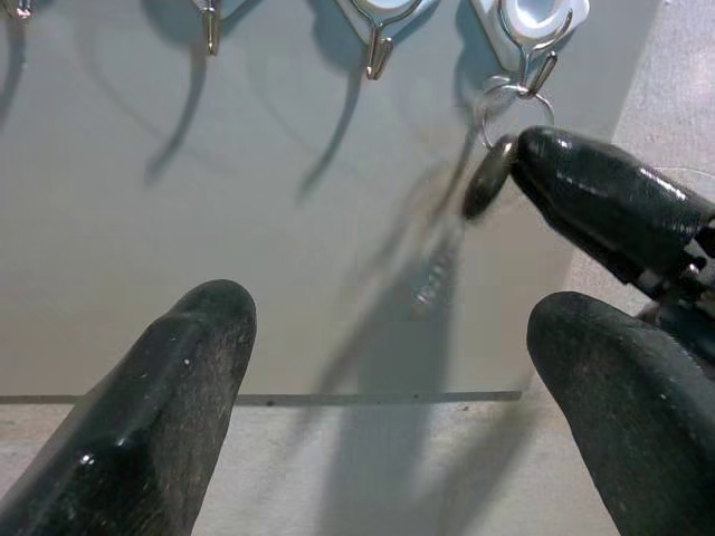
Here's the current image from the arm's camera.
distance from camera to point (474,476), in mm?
~307 millimetres
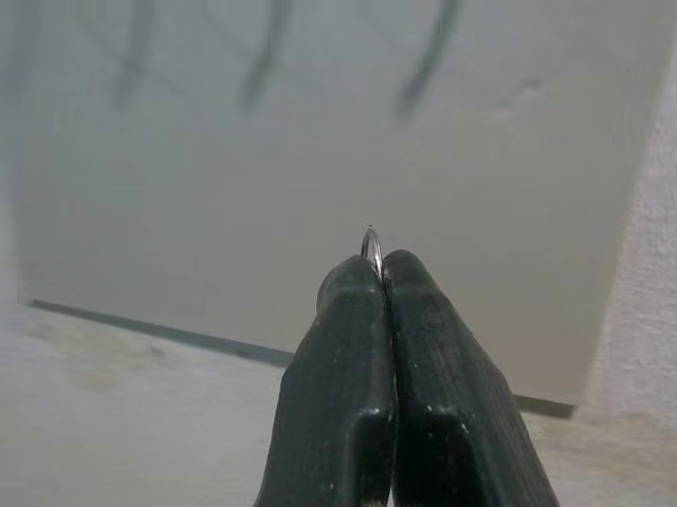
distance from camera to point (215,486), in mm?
~228 millimetres
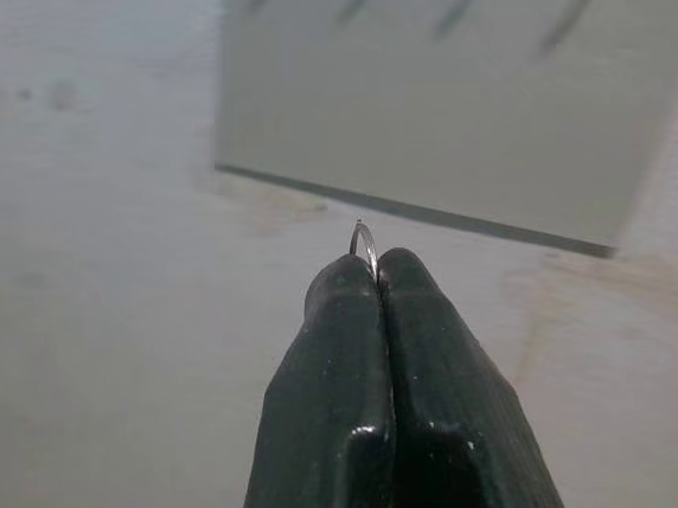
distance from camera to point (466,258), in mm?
~359 millimetres
